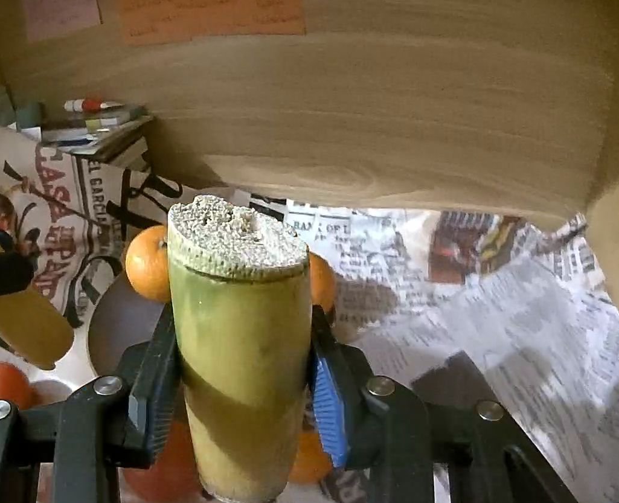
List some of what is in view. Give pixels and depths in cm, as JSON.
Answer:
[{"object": "brown plate", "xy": [118, 326], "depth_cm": 27.1}, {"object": "red tomato", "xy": [6, 384], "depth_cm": 18.6}]

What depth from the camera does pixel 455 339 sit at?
281 millimetres

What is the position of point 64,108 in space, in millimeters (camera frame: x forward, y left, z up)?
(394, 321, 191)

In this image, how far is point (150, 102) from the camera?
0.376 metres

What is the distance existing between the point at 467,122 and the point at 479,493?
33.2 cm

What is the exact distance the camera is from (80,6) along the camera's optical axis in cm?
30.6

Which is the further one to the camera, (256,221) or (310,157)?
(310,157)

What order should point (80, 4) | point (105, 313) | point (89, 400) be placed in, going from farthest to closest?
point (80, 4), point (105, 313), point (89, 400)

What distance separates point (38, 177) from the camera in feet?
1.010

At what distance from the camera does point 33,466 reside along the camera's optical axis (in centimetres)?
5.4

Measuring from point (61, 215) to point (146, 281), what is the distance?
16.7 cm

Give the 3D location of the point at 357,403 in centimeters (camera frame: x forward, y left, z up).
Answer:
(7.7, -1.2, -3.3)

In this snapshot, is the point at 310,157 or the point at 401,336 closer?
the point at 401,336

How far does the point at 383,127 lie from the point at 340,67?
2.77 inches

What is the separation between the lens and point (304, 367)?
9.7 cm

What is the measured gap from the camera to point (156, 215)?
380 mm

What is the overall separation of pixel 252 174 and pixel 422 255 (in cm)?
20.4

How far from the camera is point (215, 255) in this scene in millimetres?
76
